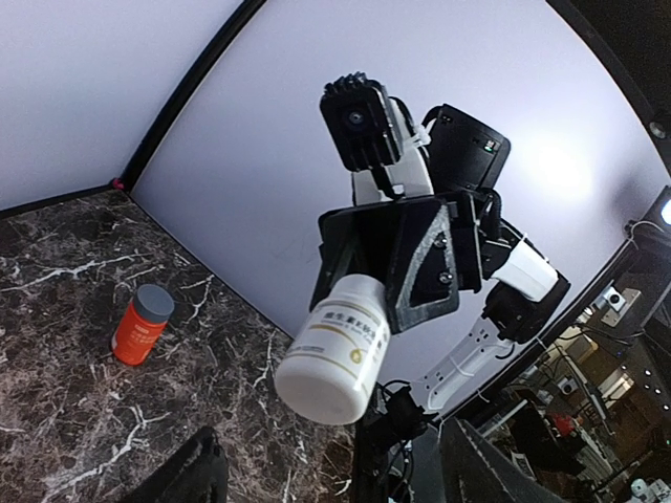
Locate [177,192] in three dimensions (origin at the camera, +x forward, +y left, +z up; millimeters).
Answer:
(778, 346, 141)

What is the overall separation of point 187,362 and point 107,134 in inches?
17.98

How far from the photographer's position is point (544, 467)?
265.9cm

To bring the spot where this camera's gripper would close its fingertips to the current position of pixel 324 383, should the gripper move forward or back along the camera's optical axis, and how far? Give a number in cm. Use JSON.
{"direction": "forward", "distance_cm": 1.9}

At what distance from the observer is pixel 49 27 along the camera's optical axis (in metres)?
0.29

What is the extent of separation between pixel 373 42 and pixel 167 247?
592 mm

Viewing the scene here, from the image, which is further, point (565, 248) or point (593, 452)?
point (593, 452)

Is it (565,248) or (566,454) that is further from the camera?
(566,454)

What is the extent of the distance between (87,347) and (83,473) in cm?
17.2

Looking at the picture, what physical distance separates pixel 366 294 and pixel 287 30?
27.87 inches

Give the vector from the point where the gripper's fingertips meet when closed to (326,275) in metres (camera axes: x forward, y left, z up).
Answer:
(0.081, 0.003, 0.044)

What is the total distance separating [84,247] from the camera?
50.4 centimetres

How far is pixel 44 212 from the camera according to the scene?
47.9 cm

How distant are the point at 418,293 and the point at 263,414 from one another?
43.9 cm

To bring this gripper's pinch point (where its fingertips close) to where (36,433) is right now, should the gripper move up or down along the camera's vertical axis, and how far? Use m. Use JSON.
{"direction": "down", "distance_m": 0.131}

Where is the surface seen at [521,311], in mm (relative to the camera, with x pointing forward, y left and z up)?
(473, -287, -86)

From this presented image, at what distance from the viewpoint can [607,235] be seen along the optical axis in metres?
0.68

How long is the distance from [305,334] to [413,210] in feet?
0.32

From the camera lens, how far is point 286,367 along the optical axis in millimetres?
116

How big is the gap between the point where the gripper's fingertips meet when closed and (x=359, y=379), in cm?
2.6

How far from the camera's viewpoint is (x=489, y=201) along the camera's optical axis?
286 millimetres

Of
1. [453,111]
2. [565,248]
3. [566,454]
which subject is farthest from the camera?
[566,454]

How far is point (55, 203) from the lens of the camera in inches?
20.09

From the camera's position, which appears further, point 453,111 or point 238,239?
point 238,239

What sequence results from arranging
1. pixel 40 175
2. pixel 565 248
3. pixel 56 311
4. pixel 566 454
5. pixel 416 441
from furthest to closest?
pixel 566 454, pixel 416 441, pixel 565 248, pixel 40 175, pixel 56 311

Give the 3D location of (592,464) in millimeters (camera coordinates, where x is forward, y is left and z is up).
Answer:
(2619, -2819, -2242)

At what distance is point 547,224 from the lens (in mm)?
696
